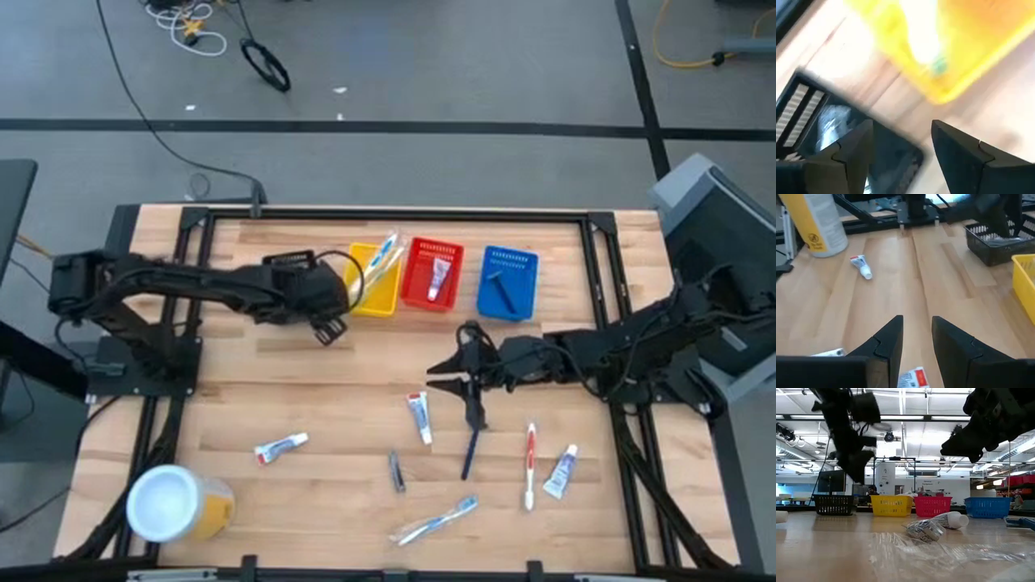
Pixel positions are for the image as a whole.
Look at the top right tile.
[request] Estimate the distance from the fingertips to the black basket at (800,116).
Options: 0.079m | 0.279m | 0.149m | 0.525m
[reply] 0.149m
